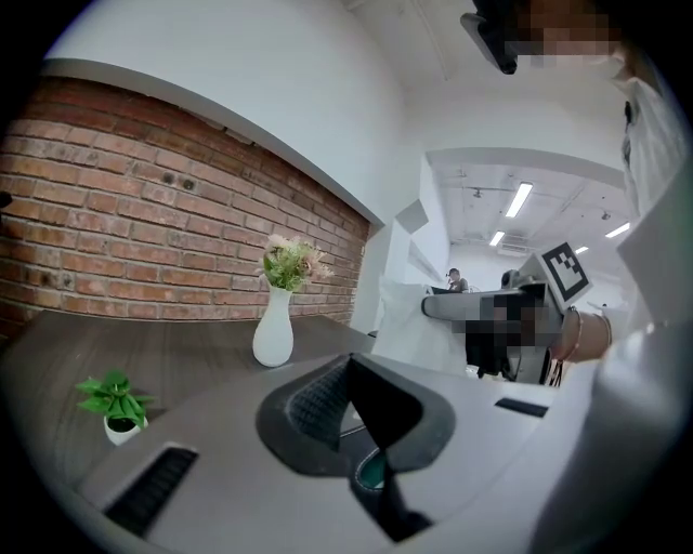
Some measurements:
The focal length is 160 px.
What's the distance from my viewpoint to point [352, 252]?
1.054 m
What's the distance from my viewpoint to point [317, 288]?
0.861 m
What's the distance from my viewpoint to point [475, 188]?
2.227 m
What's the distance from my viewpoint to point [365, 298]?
1.115 m
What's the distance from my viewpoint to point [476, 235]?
3.774 m
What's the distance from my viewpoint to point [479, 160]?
0.897 m
